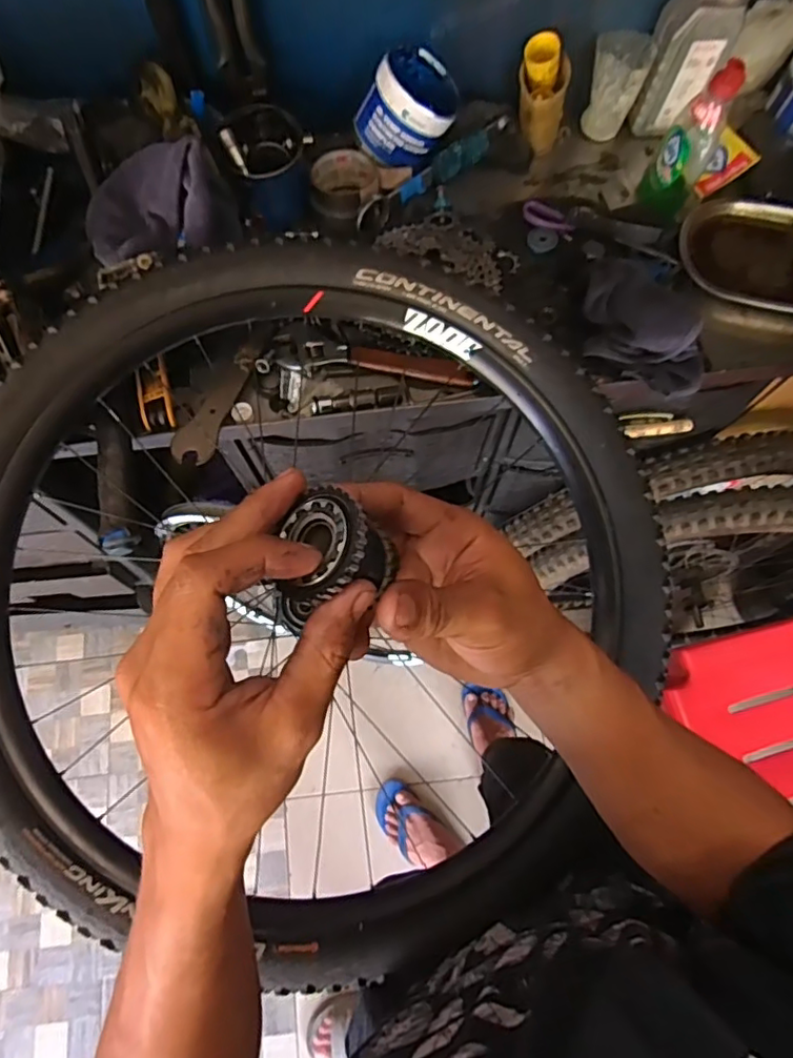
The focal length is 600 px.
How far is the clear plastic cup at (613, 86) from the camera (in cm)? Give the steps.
Opposite edges: (627, 29), (604, 142)
Actual size: about 14.4 cm
Size in the image = sqrt((627 - 604)^2 + (142 - 29)^2) = 115 px
Distance from the camera = focal length * actual size / size in the image = 600 * 14.4 / 115 = 75.1 cm
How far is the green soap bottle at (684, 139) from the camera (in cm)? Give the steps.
Opposite edges: (739, 58), (651, 213)
Actual size: about 20.9 cm
Size in the image = sqrt((739 - 651)^2 + (213 - 58)^2) = 178 px
Distance from the camera = focal length * actual size / size in the image = 600 * 20.9 / 178 = 70.4 cm
